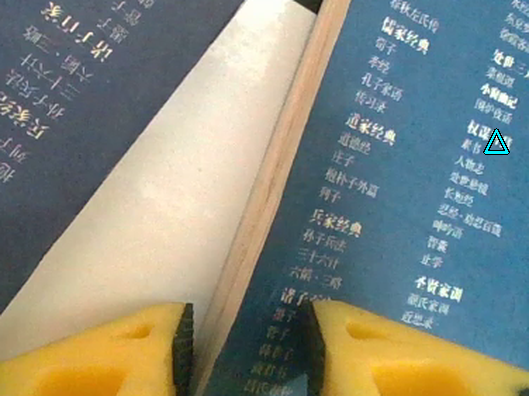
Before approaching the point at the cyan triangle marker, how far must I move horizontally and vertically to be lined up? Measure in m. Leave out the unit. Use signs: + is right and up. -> 0.046, 0.024
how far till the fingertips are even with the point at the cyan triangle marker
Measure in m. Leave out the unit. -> 0.023
